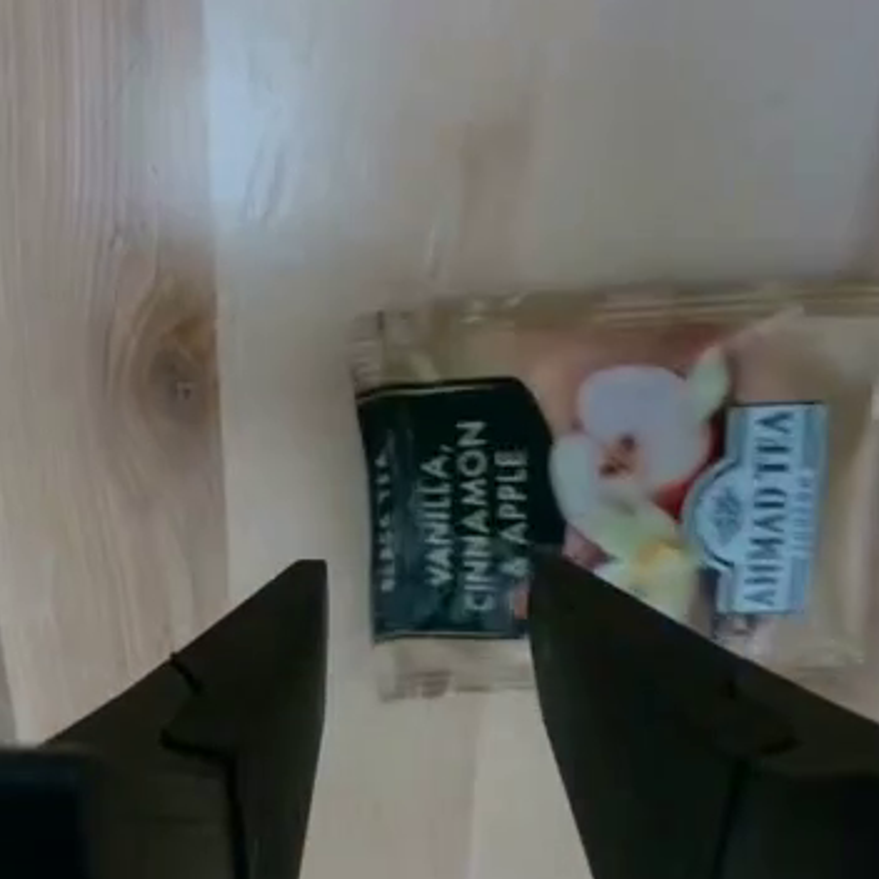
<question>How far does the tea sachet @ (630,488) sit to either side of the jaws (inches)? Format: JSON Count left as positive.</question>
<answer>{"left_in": -1.2}</answer>
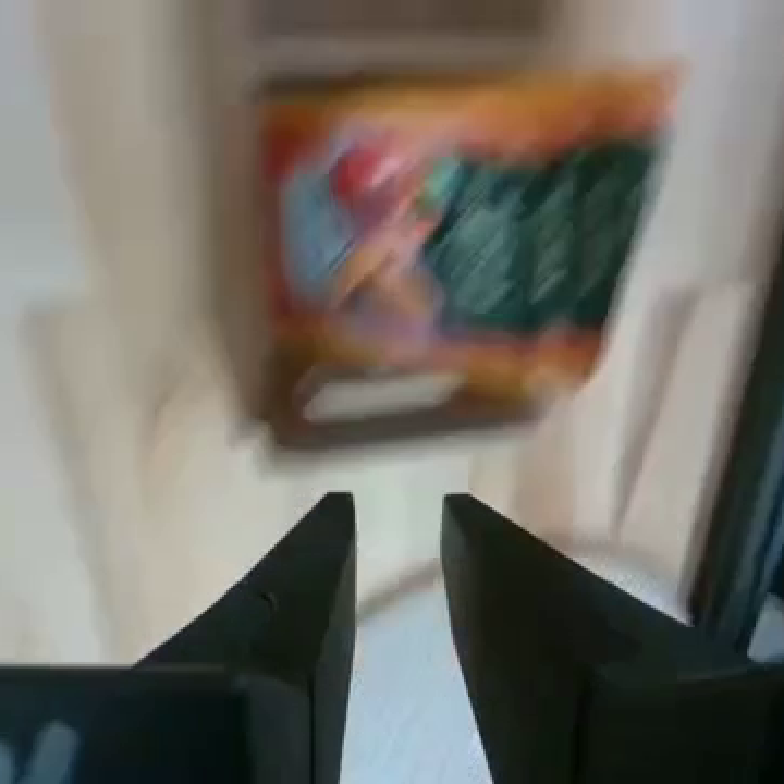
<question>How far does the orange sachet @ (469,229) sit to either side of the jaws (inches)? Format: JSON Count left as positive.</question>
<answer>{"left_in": -0.8}</answer>
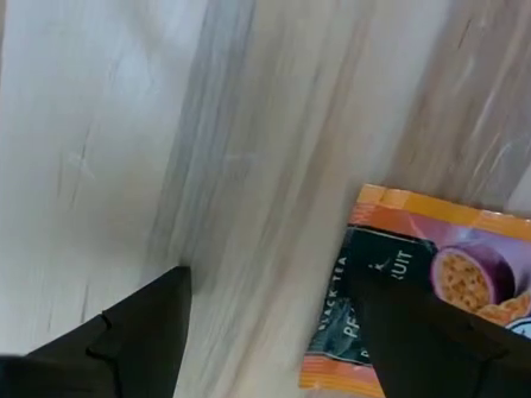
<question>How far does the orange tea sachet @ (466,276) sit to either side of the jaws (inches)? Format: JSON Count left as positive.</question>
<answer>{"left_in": -2.0}</answer>
